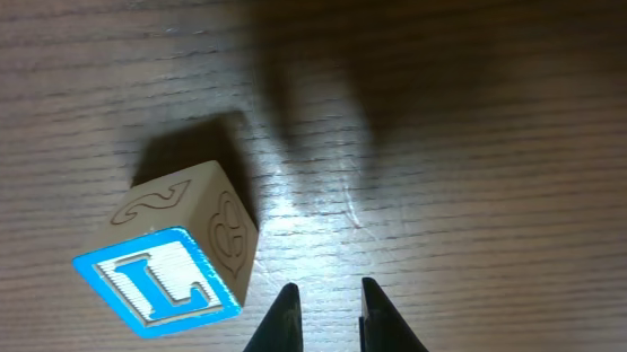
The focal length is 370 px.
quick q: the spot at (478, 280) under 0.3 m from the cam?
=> Yes.
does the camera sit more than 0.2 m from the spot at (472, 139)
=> No.
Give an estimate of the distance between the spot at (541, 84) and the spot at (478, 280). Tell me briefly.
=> About 0.068 m.
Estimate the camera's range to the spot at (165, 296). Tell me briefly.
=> 0.090 m or so.
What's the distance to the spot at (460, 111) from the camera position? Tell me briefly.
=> Roughly 0.095 m from the viewpoint.
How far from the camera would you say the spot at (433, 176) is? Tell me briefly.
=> Maybe 0.105 m.
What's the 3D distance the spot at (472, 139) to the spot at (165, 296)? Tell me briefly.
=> About 0.089 m.
